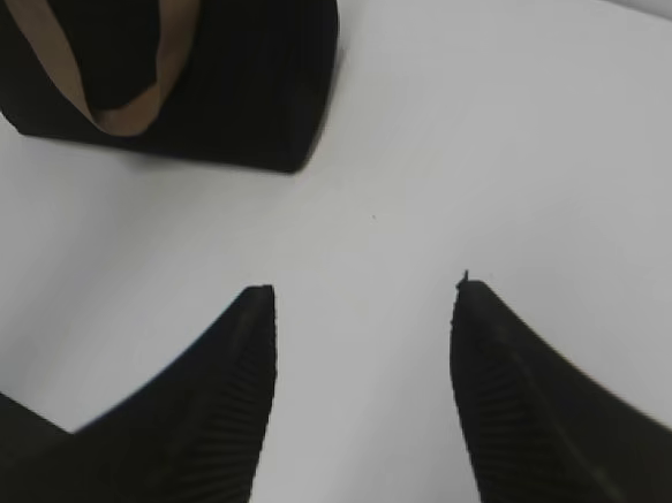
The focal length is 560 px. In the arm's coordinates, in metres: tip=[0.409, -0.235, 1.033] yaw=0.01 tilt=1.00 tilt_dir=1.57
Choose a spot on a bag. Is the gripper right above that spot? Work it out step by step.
Bag: at (243, 61)
Spot straight below the gripper: (351, 493)
Gap right in the picture ≈ -0.077 m
Gap up in the picture ≈ 0.266 m
Picture right, in the arm's axes = (cos(yaw), sin(yaw)) = (cos(0.01), sin(0.01)) = (1.000, 0.010)
Picture up, in the arm's axes = (-sin(yaw), cos(yaw)) = (-0.010, 1.000)
Move = gap right × picture right + gap up × picture up = -0.077 × (1.000, 0.010) + 0.266 × (-0.010, 1.000) = (-0.080, 0.265) m
New position = tip + move = (0.409, -0.235) + (-0.080, 0.265) = (0.329, 0.030) m
Length of the move = √((-0.080)² + 0.265²) = 0.277 m
Lined up (within 0.02 m)? 0.277 ≥ 0.02, so no
